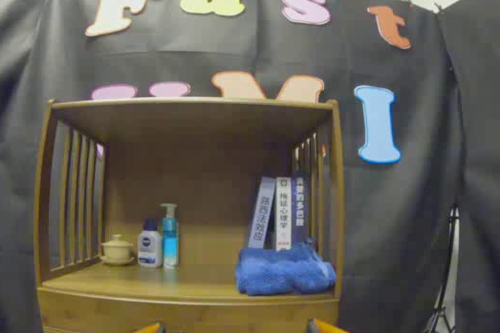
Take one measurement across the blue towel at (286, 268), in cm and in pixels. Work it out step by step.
Physical size ≈ 17.1 cm
Edge pixels: (236, 270), (332, 267)
Size in the image = √((332 − 236)² + (270 − 267)²) = 96 px
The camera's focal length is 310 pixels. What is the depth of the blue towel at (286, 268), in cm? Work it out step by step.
Depth = focal length × physical size ÷ size in the image = 310 × 17.1 ÷ 96 = 55.2 cm
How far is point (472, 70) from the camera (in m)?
0.954
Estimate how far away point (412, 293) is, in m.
1.013
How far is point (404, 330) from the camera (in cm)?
102.6
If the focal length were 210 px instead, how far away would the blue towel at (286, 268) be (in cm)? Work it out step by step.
Depth = focal length × physical size ÷ size in the image = 210 × 17.1 ÷ 96 = 37.4 cm
